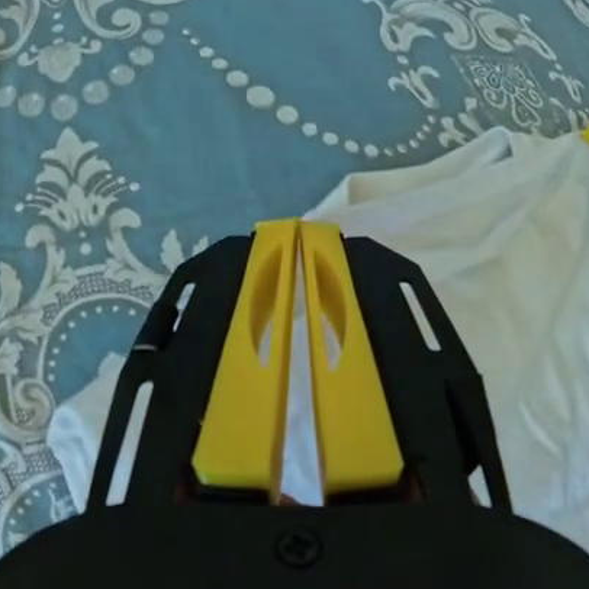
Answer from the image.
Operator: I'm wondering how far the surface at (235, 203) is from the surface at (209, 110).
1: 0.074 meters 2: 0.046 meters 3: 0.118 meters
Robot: 1
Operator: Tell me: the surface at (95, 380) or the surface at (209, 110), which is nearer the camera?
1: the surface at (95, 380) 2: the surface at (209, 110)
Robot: 1
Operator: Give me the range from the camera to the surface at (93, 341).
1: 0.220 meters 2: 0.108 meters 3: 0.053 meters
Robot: 1
